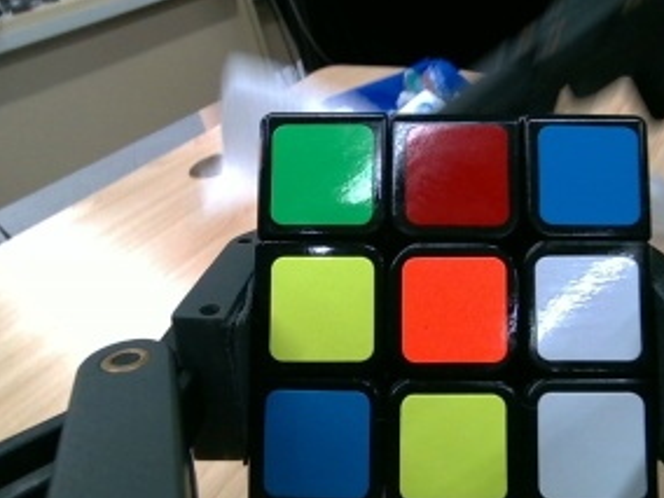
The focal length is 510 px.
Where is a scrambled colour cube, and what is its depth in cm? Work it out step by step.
Pixel: (452, 314)
Endpoints: (252, 310), (647, 316)
Size in the image = sqrt((647 - 252)^2 + (316 - 310)^2) = 395 px
Real size ≈ 5.9 cm
Distance from the camera = focal length * real size / size in the image = 510 * 5.9 / 395 = 7.6 cm
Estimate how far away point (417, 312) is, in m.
0.076
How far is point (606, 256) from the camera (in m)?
0.076
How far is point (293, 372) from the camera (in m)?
0.075
